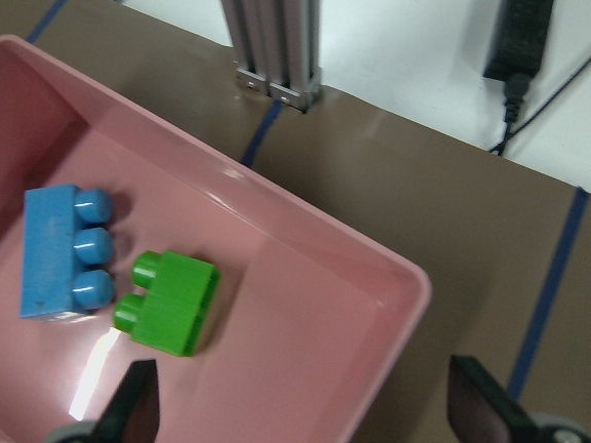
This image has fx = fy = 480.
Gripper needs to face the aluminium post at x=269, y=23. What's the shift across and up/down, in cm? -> left 0.9 cm and up 15.1 cm
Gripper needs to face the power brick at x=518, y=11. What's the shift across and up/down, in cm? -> right 22.2 cm and up 19.7 cm
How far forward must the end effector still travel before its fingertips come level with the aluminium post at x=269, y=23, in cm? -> 15.9 cm
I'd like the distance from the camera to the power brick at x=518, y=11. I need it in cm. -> 44.0 cm
